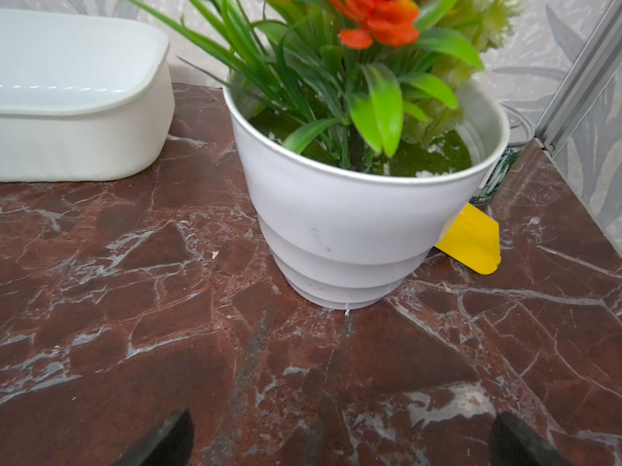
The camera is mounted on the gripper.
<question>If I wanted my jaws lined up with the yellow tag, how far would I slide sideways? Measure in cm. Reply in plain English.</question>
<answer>For the yellow tag: 10.4 centimetres to the right.</answer>
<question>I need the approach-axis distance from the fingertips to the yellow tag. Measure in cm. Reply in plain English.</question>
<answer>Still 16.1 centimetres.</answer>
